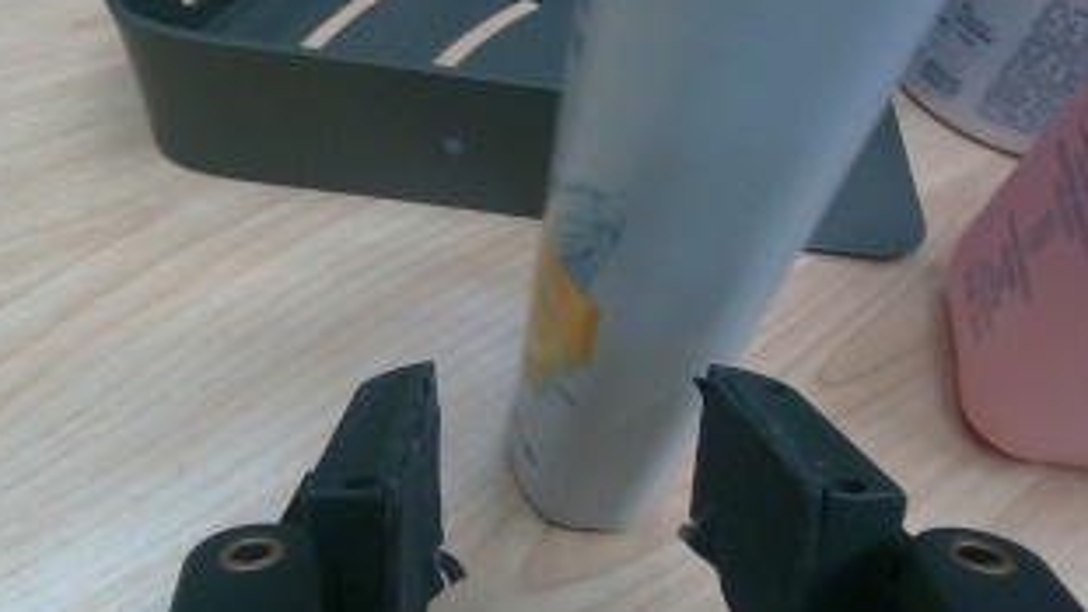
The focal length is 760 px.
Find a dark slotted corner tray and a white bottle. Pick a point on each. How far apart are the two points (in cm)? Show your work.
Dark slotted corner tray: pixel (344, 117), depth ≈ 18.1 cm
White bottle: pixel (729, 82), depth ≈ 7.2 cm
Gap across the image ≈ 7.0 cm
Depth gap = 18.1 - 7.2 = 10.9 cm
Straight-line distance = √(gap across the image² + depth gap²) = √(7.0² + 10.9²) = 13.0 cm
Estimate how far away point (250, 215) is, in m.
0.197
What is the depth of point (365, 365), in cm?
17.4
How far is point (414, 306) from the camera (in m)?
0.184
